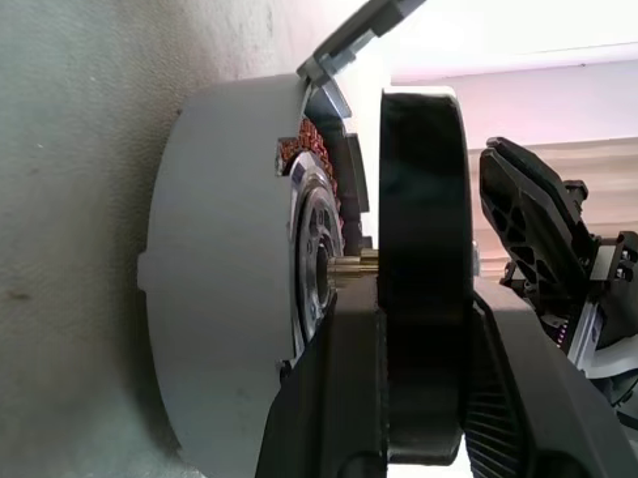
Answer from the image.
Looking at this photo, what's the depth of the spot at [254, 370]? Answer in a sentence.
The distance from the camera to the spot at [254, 370] comes out to 3.6in.
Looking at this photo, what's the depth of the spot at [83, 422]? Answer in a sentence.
The distance from the camera to the spot at [83, 422] comes out to 3.2in.
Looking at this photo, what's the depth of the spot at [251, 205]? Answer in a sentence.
The distance from the camera to the spot at [251, 205] comes out to 3.7in.
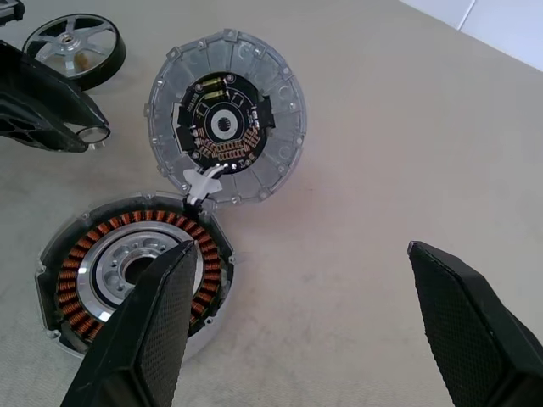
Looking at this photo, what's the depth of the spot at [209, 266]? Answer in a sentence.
The distance from the camera to the spot at [209, 266] comes out to 6.4in.
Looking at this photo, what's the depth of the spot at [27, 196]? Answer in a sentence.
The distance from the camera to the spot at [27, 196] comes out to 7.8in.
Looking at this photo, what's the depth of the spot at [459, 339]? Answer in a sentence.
The distance from the camera to the spot at [459, 339] comes out to 3.0in.
